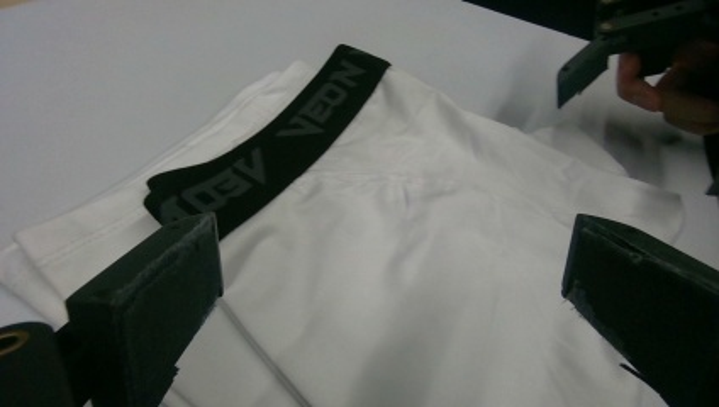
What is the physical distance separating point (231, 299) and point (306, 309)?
2.9cm

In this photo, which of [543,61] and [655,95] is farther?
[543,61]

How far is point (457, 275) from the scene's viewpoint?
0.566 ft

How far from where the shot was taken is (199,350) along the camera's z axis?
13.0 cm

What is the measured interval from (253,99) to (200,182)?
81mm

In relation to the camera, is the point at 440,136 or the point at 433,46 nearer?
the point at 440,136

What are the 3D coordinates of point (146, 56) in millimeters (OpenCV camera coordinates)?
(-147, -101, 252)

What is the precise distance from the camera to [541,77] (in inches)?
12.71

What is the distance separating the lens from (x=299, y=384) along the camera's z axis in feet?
0.43

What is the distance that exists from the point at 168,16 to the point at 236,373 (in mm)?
292

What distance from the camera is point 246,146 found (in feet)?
0.62

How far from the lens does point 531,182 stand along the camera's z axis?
8.16 inches

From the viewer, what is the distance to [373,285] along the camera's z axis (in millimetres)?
158

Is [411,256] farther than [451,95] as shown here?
No

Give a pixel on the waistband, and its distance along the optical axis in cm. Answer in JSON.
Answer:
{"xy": [272, 144], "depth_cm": 19.4}

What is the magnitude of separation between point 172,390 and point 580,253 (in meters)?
0.13

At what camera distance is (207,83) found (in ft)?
0.76

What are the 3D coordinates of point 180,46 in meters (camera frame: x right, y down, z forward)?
(-0.130, -0.114, 0.266)

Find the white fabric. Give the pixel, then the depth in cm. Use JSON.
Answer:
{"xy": [407, 255], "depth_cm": 17.1}
